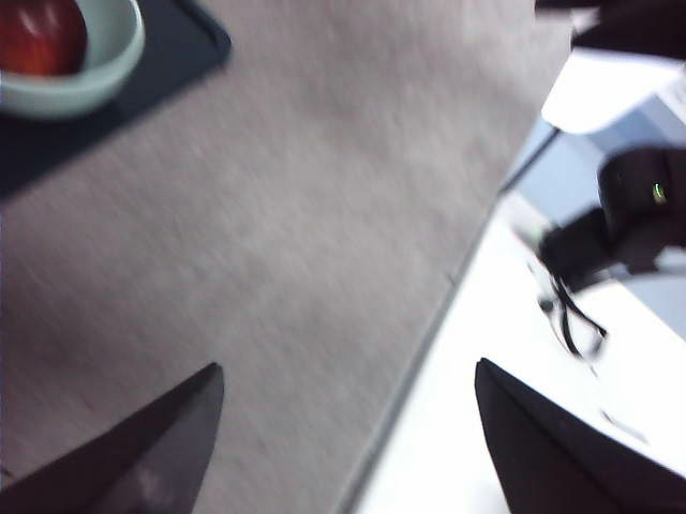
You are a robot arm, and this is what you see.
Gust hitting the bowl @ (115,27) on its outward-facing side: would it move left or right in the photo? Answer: Right.
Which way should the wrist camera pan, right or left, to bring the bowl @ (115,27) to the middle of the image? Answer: Left.
